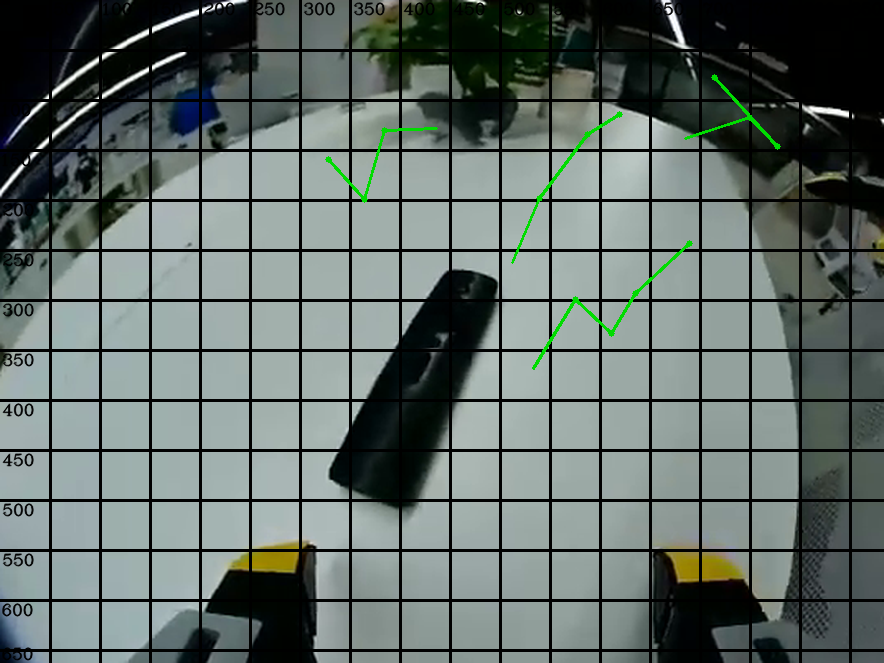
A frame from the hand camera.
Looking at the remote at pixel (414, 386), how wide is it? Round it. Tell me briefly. About 4cm.
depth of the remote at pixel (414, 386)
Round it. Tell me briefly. I'd estimate 18cm.
